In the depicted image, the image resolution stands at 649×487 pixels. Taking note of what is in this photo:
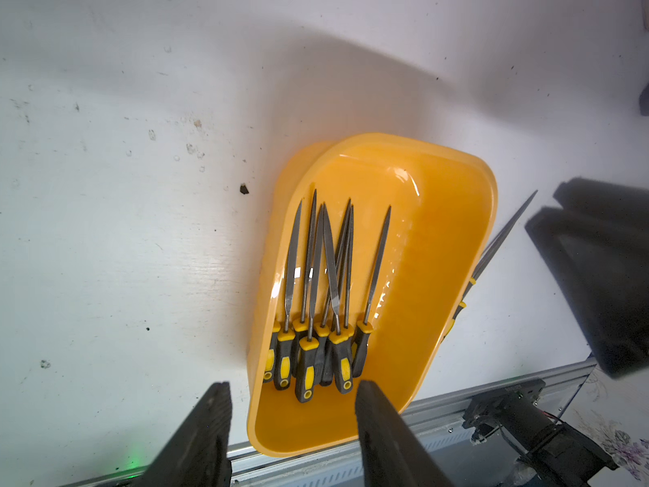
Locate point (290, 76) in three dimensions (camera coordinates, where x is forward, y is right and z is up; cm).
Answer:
(17.7, -2.3, 10.3)

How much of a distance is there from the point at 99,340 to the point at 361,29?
0.280m

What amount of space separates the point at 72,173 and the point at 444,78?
271 millimetres

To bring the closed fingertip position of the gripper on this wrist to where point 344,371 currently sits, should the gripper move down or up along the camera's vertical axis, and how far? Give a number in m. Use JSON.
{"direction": "down", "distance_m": 0.064}

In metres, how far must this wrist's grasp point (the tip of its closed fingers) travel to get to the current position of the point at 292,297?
0.149

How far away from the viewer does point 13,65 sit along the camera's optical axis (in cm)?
11.8

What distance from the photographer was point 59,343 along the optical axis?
0.581ft

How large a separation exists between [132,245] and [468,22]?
0.292 m

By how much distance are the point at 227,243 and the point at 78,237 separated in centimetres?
9.3

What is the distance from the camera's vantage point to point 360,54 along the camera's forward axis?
0.192 meters

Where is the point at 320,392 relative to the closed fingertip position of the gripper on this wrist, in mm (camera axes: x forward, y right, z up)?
(185, 5, -92)

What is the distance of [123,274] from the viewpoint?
0.586ft

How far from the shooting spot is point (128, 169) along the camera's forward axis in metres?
0.157

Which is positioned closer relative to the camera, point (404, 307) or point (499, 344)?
point (404, 307)

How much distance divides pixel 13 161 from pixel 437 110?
11.42 inches

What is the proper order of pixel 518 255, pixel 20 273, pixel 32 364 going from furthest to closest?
pixel 518 255
pixel 32 364
pixel 20 273

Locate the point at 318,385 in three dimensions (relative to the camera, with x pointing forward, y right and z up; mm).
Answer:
(285, -8, -137)

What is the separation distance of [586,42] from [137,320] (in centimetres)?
45.8

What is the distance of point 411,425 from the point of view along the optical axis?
457 mm

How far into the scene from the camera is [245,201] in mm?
196

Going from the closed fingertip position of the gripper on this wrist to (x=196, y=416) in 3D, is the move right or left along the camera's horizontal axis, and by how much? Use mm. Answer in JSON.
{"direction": "left", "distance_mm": 25}

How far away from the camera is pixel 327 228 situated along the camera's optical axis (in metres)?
0.231

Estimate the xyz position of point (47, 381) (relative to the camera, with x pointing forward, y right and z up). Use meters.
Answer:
(0.184, -0.207, -0.097)

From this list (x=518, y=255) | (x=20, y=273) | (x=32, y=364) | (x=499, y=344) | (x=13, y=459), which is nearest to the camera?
(x=20, y=273)

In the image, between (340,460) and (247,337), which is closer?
(247,337)

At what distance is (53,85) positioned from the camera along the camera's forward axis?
0.128 metres

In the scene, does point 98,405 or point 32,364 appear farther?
point 98,405
